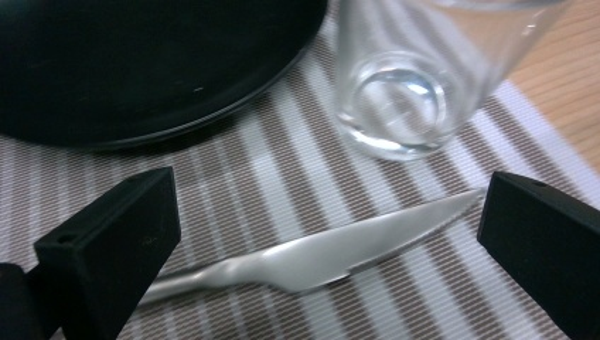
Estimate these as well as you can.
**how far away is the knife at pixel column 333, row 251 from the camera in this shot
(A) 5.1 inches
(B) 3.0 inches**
A

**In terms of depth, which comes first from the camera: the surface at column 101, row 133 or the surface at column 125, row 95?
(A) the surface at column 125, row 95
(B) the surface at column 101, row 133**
B

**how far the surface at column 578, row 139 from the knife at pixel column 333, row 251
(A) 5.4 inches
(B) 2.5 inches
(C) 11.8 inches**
A

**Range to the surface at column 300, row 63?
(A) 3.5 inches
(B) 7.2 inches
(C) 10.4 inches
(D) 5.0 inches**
B

